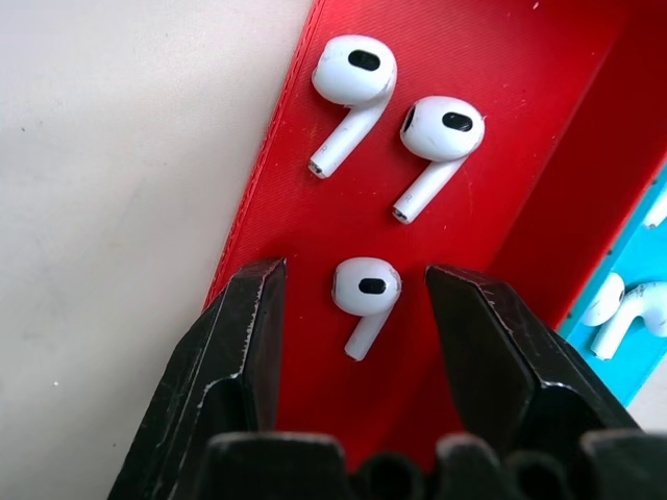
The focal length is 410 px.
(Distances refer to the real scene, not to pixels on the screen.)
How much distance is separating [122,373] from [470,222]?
0.102 meters

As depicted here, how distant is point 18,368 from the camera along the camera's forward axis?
0.106 meters

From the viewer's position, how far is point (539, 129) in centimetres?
10.4

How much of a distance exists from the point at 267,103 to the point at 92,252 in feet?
0.184

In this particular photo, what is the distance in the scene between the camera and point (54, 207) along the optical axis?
9.6 centimetres

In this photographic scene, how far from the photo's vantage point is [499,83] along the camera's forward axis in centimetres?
9.9

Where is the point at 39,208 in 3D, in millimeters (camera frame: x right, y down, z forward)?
(-68, -9, 96)

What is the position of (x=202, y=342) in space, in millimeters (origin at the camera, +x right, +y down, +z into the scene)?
(-20, 15, 66)

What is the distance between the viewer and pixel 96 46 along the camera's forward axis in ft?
0.289

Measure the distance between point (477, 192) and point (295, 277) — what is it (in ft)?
0.172

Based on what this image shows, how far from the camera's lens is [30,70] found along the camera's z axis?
0.287 feet

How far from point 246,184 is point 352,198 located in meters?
0.026

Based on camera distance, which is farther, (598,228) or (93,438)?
(93,438)

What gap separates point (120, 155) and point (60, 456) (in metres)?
0.088

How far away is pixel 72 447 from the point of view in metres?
0.115

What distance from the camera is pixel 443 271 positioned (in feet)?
0.329

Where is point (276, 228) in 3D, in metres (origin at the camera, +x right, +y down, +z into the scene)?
(-0.013, -0.005, 0.103)

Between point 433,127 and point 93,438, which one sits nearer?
point 433,127

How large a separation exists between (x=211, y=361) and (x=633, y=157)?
9.7 centimetres

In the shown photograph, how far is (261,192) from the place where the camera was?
0.100 metres
